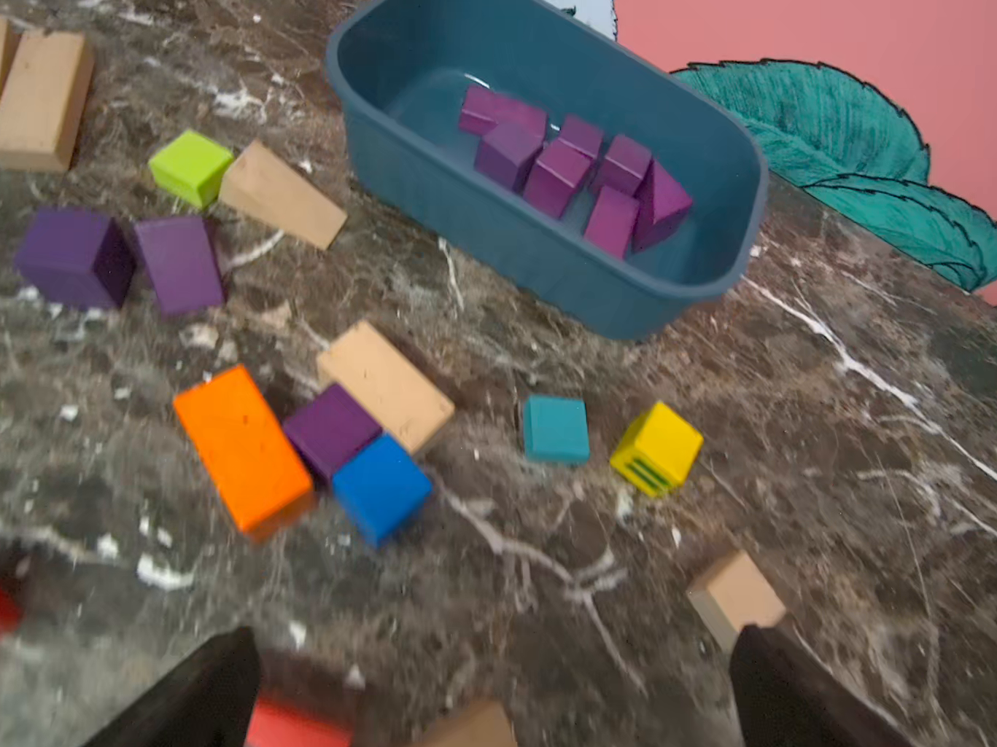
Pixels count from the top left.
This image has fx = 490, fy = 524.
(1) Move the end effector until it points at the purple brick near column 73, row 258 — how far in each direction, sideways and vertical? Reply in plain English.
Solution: The alignment correction needed for the purple brick near column 73, row 258 in the gripper's frame is 179 mm to the left and 36 mm up.
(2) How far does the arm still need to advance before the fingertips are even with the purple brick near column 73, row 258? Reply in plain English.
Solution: The remaining forward travel before the fingers are even with the purple brick near column 73, row 258 is 145 mm.
